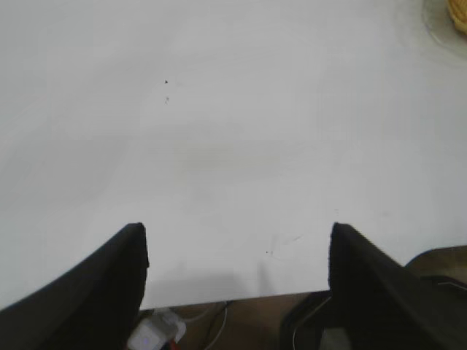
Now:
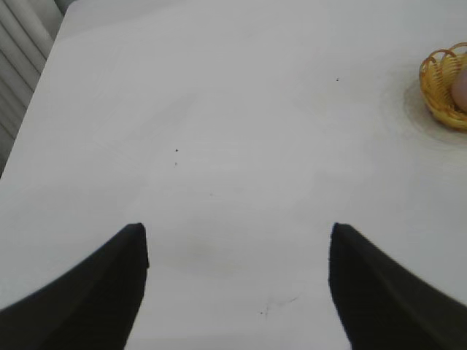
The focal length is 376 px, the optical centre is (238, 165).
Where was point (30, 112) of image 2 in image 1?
out of view
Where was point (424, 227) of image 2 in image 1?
[431, 158]
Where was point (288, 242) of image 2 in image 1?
[291, 180]
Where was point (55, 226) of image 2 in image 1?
[50, 174]
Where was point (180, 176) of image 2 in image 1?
[174, 111]
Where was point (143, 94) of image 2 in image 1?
[120, 10]
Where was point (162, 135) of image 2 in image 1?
[148, 63]
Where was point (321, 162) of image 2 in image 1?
[326, 88]
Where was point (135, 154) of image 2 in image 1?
[121, 87]
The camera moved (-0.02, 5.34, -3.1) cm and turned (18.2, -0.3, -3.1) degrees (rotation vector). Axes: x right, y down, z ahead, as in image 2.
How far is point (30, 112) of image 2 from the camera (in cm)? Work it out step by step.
In image 1: out of view, so can't triangulate
Estimated depth ~ 48.2 cm
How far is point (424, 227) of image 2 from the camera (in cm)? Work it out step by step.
In image 1: (431, 158)
Lens distortion: small
Corrected for the turn = (431, 158) rotated by (-18.2, 0.3, 3.1) degrees = (440, 292)
Shift in y = 292 - 227 = 65 px
Pixels from centre = 292 - 165 = 127 px
Depth = (focal length * move down - pixels from centre * move ahead) / shift = (376 * 5.34 - 127 * (-3.1)) / 65 = (2007.84 - (-393.7)) / 65 = 2401.54 / 65 = 36.9 cm
